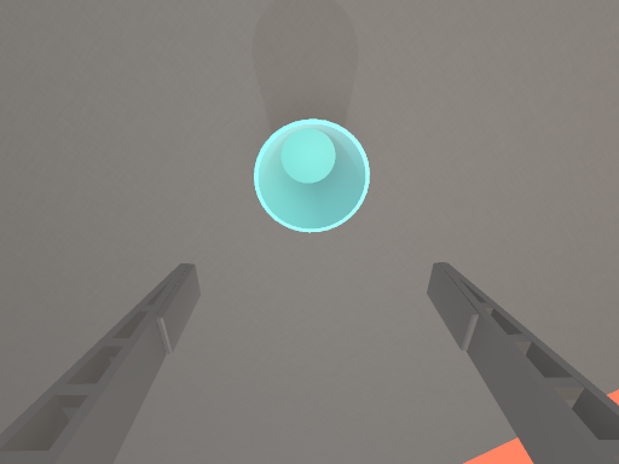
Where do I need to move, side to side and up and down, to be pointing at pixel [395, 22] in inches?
3.0 inches right and 4.7 inches up.

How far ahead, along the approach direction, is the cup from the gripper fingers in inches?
7.9 inches in the pointing direction.

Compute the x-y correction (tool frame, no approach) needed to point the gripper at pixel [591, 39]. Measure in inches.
10.1 inches right and 4.3 inches up, roughly.

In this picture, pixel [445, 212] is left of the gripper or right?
The answer is right.

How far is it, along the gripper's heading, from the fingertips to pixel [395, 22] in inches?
8.1 inches.

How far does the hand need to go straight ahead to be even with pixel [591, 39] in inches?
Roughly 8.2 inches.

